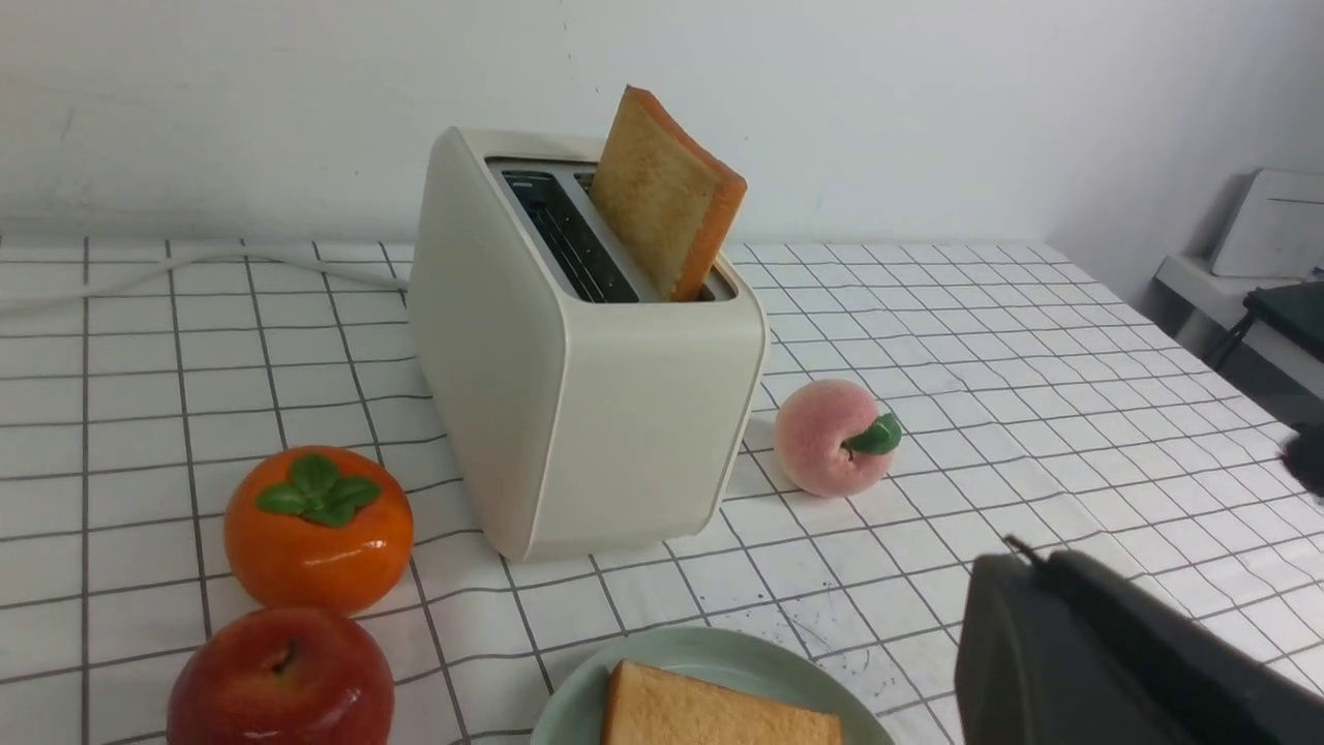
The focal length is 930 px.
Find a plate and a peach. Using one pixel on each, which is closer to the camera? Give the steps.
Plate: at (728, 658), depth ≈ 46.5 cm
Peach: at (834, 441), depth ≈ 57.1 cm
Compare the depths: 46.5 < 57.1
Closer: plate
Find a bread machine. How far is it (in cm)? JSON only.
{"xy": [591, 376], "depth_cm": 40.8}
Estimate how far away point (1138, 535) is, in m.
0.69
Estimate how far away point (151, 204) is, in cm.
65.0
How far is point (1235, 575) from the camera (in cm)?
68.1
